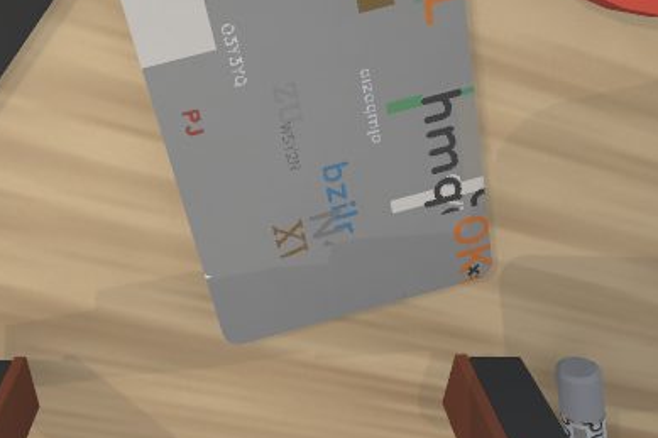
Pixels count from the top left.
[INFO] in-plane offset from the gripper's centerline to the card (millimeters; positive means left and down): (-11, -52)
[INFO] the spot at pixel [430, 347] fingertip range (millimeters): 41
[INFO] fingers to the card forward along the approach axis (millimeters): 17
